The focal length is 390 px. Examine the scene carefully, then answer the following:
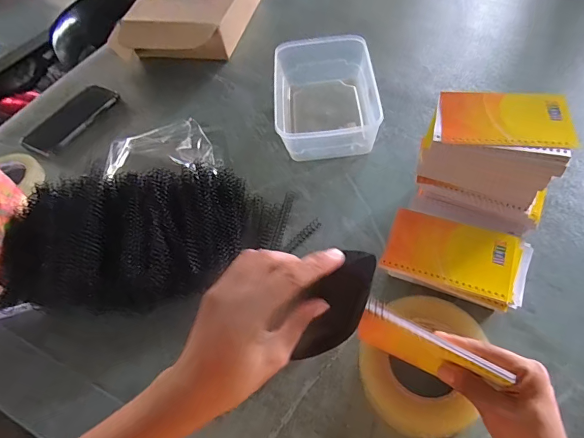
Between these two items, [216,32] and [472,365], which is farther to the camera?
[216,32]

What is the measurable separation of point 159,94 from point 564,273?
0.758 metres

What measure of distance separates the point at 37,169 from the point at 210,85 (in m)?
0.331

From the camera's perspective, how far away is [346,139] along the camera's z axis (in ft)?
1.956

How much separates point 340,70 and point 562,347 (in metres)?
0.561

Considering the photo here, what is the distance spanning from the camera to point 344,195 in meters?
0.564

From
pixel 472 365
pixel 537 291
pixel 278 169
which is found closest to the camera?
pixel 472 365

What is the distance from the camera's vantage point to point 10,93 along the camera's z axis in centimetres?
134.8

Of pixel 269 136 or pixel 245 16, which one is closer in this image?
pixel 269 136

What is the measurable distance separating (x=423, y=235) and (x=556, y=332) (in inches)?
7.58

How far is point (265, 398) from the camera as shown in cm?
42.7

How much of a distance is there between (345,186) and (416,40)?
1.392 feet

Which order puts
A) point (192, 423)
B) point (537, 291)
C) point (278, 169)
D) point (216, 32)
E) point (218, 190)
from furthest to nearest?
point (216, 32) → point (278, 169) → point (218, 190) → point (537, 291) → point (192, 423)

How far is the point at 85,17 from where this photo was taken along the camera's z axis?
1258 mm

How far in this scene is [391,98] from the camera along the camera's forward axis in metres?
0.672

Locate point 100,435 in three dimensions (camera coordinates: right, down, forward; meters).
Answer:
(-0.124, 0.142, 0.268)

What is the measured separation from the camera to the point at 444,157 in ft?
1.356

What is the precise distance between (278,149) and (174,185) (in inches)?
7.69

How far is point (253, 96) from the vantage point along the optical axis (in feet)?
2.445

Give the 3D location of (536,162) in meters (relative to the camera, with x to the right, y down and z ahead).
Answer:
(0.246, -0.057, 0.370)

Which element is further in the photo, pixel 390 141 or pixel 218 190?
pixel 390 141

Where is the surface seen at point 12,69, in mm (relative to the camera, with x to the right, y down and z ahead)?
(-868, -468, 1306)

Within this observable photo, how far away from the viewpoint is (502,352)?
0.295 m
